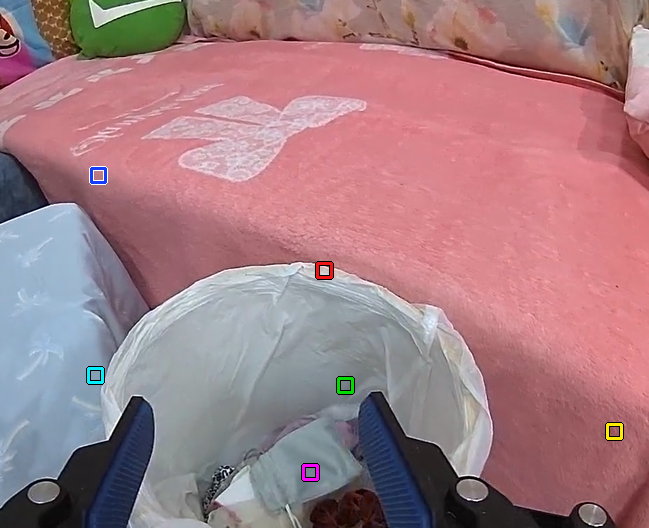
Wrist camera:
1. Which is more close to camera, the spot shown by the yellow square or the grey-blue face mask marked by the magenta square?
spot shown by the yellow square
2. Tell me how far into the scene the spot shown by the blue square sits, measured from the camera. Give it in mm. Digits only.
502
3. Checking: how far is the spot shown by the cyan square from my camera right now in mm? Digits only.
293
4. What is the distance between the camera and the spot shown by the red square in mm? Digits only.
354
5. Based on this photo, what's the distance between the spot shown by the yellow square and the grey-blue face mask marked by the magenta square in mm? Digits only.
262
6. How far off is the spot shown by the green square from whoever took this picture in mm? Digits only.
414
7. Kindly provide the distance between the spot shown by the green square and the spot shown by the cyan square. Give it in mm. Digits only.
232
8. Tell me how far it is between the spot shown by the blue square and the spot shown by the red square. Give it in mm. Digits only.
345
